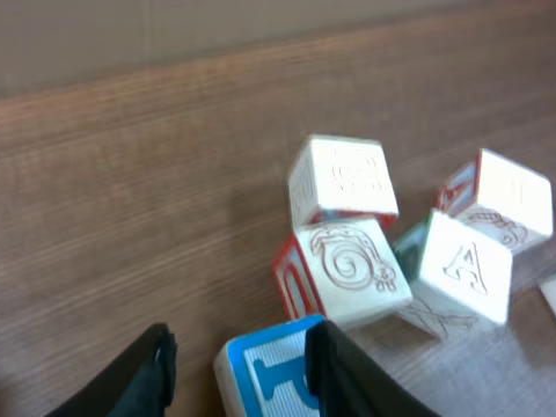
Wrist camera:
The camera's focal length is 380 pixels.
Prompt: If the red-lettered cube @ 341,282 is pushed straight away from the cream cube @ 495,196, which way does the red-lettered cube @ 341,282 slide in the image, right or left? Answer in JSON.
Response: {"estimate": "left"}

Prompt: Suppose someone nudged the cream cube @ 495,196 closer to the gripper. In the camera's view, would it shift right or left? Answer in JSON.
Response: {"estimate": "left"}

